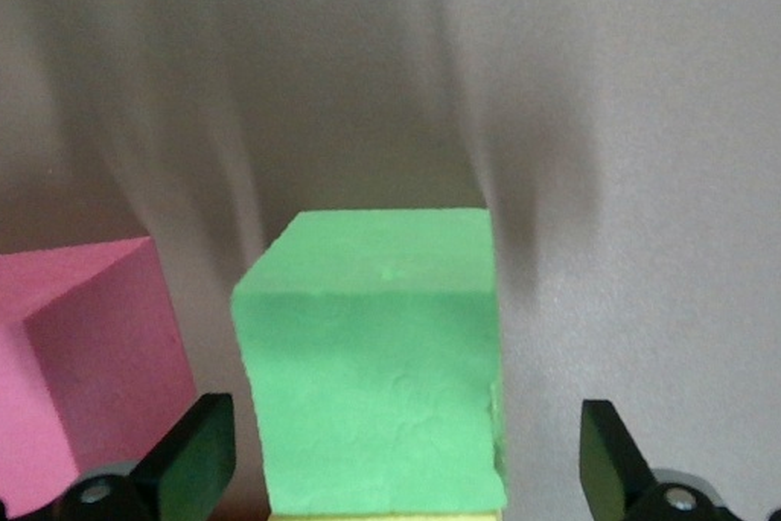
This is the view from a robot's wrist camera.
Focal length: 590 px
How much left-right adjustment before the fingers are lined up with the pinkish-red block at column 46, row 369?
Answer:
The left/right displacement of the pinkish-red block at column 46, row 369 relative to the tool tip is 8.5 cm to the left.
Quick one: depth of the green block at column 373, row 360?
Answer:
Along the camera's viewing axis, the green block at column 373, row 360 is 12.9 cm out.
what correction lines the end effector up with the green block at column 373, row 360? horizontal and vertical
Answer:
To line the gripper up with the green block at column 373, row 360, it should move 0.5 cm to the left and 3.2 cm up.
I'd like to know the vertical offset, gripper frame, from my fingers' line to the pinkish-red block at column 46, row 369.
Answer:
In the gripper frame, the vertical correction needed to align with the pinkish-red block at column 46, row 369 is 2.6 cm up.
